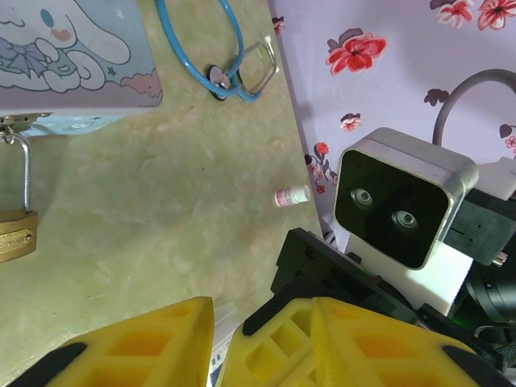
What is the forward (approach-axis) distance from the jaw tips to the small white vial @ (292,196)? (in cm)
35.6 cm
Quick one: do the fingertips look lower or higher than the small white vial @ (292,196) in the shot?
lower
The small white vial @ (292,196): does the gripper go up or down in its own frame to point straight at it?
down
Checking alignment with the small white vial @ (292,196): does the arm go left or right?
right
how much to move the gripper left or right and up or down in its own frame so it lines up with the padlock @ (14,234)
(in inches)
left by 5.4 in and down by 1.3 in
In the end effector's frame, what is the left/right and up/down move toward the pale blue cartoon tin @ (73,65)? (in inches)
left by 3.9 in and up by 2.0 in
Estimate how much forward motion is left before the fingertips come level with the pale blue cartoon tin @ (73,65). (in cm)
10.3 cm
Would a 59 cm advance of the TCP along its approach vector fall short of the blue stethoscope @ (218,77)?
no
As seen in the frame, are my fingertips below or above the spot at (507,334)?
above
